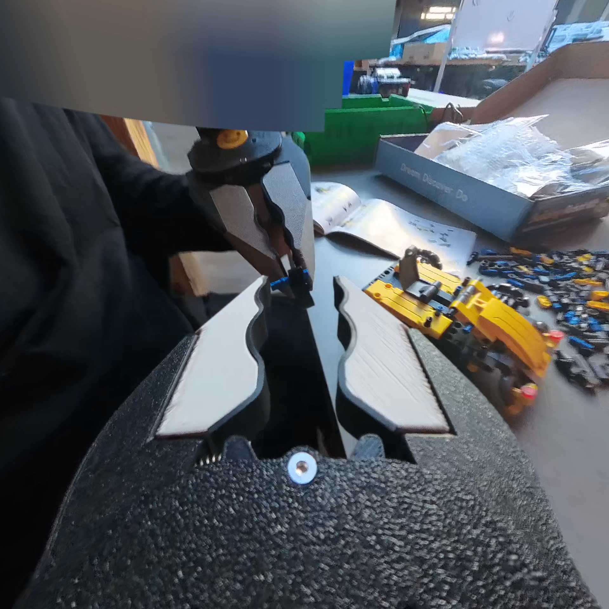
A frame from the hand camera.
Q1. Which of pixel (x=461, y=592) and pixel (x=328, y=160) is the camera farther from? Use a full sentence.
A1. Of the pair pixel (x=461, y=592) and pixel (x=328, y=160), the one farther out is pixel (x=328, y=160).

Q2. Work out how far pixel (x=87, y=290) is from the camera's viewpoint. Tell me briefly.
A2. Along the camera's viewing axis, pixel (x=87, y=290) is 198mm out.

Q3. ok so pixel (x=255, y=303) and pixel (x=449, y=566), which one is further away from the camera in this shot
Use a full sentence.
A3. Of pixel (x=255, y=303) and pixel (x=449, y=566), the more remote from the camera is pixel (x=255, y=303).

Q4. Next, the distance between pixel (x=328, y=160) and pixel (x=297, y=588). Tell me briefly.
A4. Pixel (x=297, y=588) lies at a distance from pixel (x=328, y=160) of about 670mm.

Q5. Quick one: pixel (x=364, y=140) nearer the lens than pixel (x=297, y=588)? Return a boolean.
A5. False

